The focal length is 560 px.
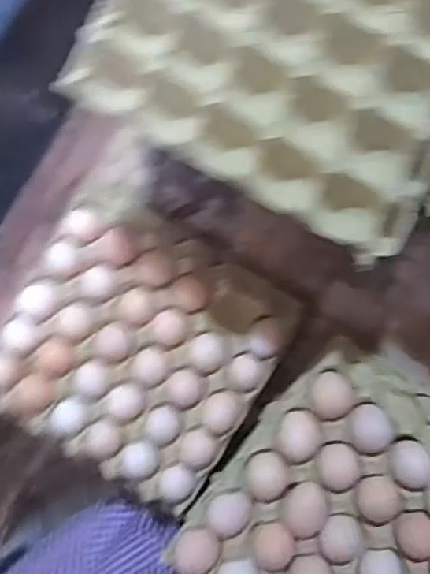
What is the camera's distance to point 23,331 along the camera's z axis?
684mm

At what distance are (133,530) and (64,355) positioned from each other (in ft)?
0.88

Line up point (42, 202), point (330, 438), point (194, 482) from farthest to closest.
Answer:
point (42, 202) → point (194, 482) → point (330, 438)

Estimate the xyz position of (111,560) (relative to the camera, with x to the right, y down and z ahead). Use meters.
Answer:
(-0.120, 0.332, 0.760)

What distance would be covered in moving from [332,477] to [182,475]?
19.2cm

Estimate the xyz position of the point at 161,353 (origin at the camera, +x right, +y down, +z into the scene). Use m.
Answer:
(-0.056, 0.074, 0.674)

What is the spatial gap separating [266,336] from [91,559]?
0.37 meters

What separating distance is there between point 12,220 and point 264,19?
47.6 cm

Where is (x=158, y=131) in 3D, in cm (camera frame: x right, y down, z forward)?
(-4.1, -12.0, 43.3)

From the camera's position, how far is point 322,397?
541mm

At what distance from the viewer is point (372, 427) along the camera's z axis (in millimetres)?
544

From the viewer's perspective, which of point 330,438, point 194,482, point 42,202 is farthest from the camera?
point 42,202

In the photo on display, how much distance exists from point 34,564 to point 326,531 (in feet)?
1.33

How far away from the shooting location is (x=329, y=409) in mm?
538

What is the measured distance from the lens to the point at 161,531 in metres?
0.77

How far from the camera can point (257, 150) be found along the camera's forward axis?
418 mm

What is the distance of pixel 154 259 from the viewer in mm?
653

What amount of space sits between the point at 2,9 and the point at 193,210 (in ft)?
0.99

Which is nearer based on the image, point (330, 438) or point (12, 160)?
point (330, 438)

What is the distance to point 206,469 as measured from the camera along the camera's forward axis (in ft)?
2.21

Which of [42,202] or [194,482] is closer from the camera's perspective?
[194,482]

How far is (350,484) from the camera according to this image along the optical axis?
55.2 cm

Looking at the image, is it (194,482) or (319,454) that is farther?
(194,482)
